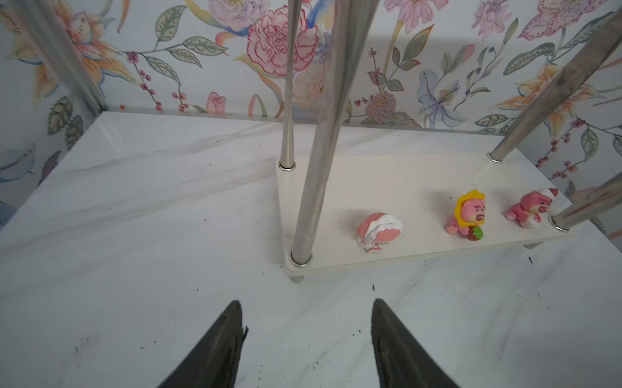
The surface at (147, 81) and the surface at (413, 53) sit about 64.6 centimetres from each other.
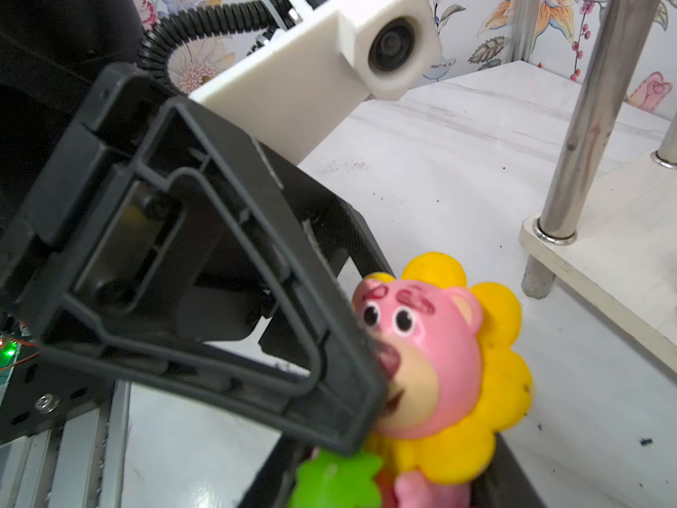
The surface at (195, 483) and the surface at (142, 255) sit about 20.2 centimetres from each other.
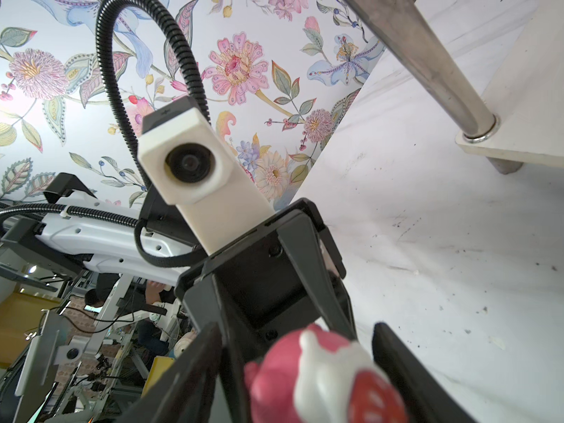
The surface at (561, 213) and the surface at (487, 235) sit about 5.5 centimetres from each other.
